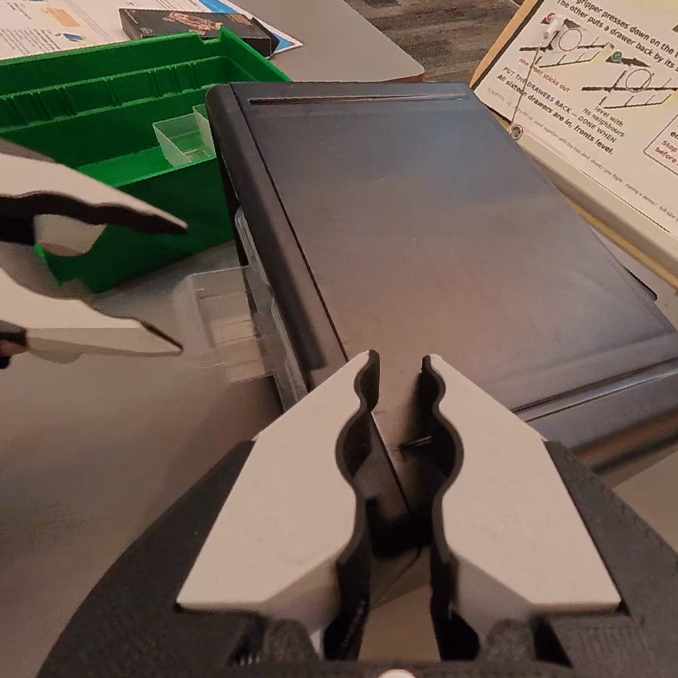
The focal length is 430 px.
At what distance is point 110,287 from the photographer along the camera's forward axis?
1.515 feet

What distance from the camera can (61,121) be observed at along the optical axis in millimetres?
537

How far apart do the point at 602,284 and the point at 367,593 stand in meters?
0.177

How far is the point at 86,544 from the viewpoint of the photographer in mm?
316

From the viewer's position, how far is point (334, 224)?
20.2cm

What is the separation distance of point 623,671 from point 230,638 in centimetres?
5.2

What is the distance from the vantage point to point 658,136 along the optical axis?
298 millimetres

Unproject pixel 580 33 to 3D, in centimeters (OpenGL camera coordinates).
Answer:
(18.5, 22.8, -33.9)

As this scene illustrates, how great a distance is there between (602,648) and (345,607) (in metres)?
0.041

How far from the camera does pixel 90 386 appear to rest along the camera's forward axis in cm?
39.5

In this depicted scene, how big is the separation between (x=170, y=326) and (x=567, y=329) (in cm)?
36.5

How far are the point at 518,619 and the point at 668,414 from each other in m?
0.135

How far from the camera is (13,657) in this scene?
27.3 centimetres

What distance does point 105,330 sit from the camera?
0.769ft

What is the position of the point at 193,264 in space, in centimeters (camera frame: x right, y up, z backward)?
(-14.4, 7.1, -48.8)

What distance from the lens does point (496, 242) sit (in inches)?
7.88

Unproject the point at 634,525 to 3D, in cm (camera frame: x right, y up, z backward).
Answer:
(5.1, -3.2, -6.5)
